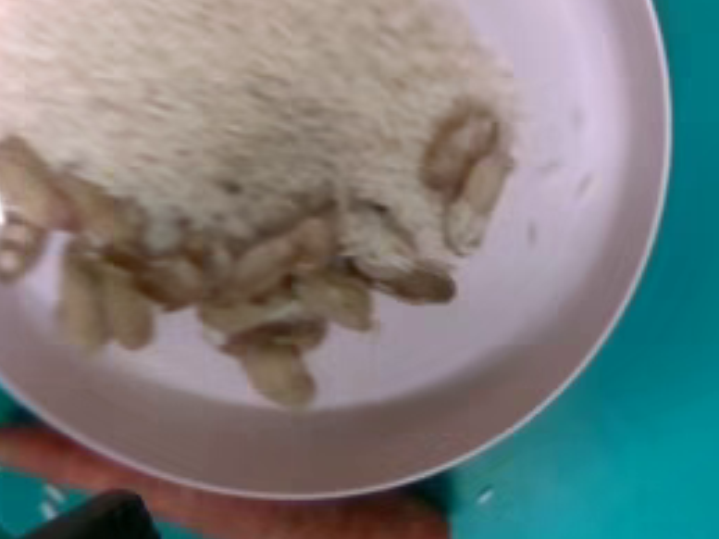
Compute the depth of pixel (9,340) in camera coordinates. In mm, please. Roughly is fine.
251
Depth estimate for pixel (12,298), please. In mm, please. Roughly is fine.
252
For the log: distance between pixel (12,298) and pixel (62,84) (mm)? Roughly is fine.
57
Report the depth value at pixel (626,526). In mm, please. Roughly is fine.
255
For this image, is pixel (68,284) less than 200 mm away from the camera? (yes/no)
No.
What distance separates pixel (6,73) from the camera (mm)? Roughly is fine.
236
What's the z-distance of pixel (570,206) from the camera (mm)? Roughly is fine.
224
Need depth of pixel (62,84) from the camera. In mm, please. Roughly is fine.
234
